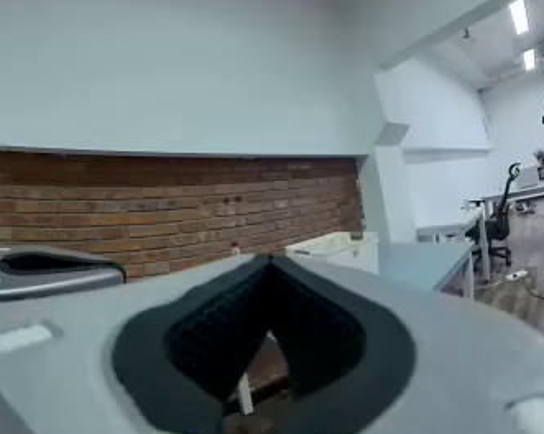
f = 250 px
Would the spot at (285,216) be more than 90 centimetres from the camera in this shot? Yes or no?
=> Yes
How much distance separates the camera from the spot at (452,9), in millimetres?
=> 1034 millimetres
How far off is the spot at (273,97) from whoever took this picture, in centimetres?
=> 131.9 centimetres
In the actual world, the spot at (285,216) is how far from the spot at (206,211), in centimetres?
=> 49.1 centimetres
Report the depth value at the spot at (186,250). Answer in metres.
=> 1.194 metres
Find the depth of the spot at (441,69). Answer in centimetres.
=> 332.7 centimetres
